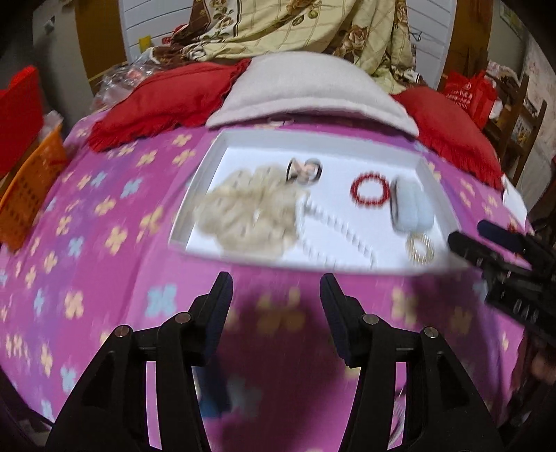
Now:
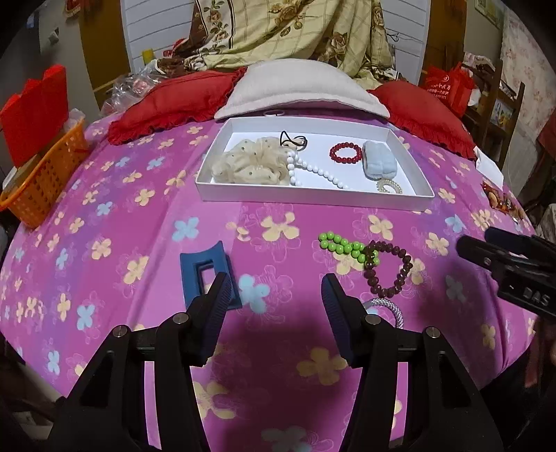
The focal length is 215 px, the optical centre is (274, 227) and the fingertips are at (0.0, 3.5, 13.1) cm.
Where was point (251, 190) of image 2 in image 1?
[242, 264]
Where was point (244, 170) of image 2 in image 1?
[235, 227]
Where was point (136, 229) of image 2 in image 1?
[107, 287]
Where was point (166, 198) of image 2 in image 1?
[139, 248]
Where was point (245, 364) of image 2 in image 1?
out of view
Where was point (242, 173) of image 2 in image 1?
[231, 232]
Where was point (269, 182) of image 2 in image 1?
[268, 246]
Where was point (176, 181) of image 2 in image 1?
[151, 224]
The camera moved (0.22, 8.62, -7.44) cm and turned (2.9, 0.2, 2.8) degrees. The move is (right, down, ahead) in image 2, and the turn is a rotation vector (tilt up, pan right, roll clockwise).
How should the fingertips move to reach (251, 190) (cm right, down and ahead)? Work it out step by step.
In image 1: (242, 264)
Lens distortion: small
With the camera's turn undone = (242, 264) rotated by (-2.9, -0.2, -2.8) degrees = (243, 277)
Shift in y = 277 − 190 = 87 px
Pixels from centre = 277 − 227 = 50 px
Depth = (focal length × move down − pixels from centre × move ahead) / shift = (215 × 8.62 − 50 × (-7.44)) / 87 = (1853.3 − (-372)) / 87 = 2225.3 / 87 = 25.6 cm
Right of the camera ≈ -2.9 cm
Down from the camera ≈ -4.5 cm
From the fingertips = (right, down, depth) − fingertips = (-2.9, -4.5, 25.6) − (0.0, 3.5, 13.1) = (-2.9, -8.0, 12.5) cm
Between the fingers? no
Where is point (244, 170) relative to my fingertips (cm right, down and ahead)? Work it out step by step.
In image 1: (235, 227)
Lens distortion: small
With the camera's turn undone = (235, 227) rotated by (-2.9, -0.2, -2.8) degrees = (234, 240)
Shift in y = 240 − 170 = 70 px
Pixels from centre = 240 − 227 = 13 px
Depth = (focal length × move down − pixels from centre × move ahead) / shift = (215 × 8.62 − 13 × (-7.44)) / 70 = (1853.3 − (-96.72)) / 70 = 1950.02 / 70 = 27.9 cm
Right of the camera ≈ -4.1 cm
Down from the camera ≈ -7.6 cm
From the fingertips = (right, down, depth) − fingertips = (-4.1, -7.6, 27.9) − (0.0, 3.5, 13.1) = (-4.1, -11.1, 14.8) cm
Between the fingers? no
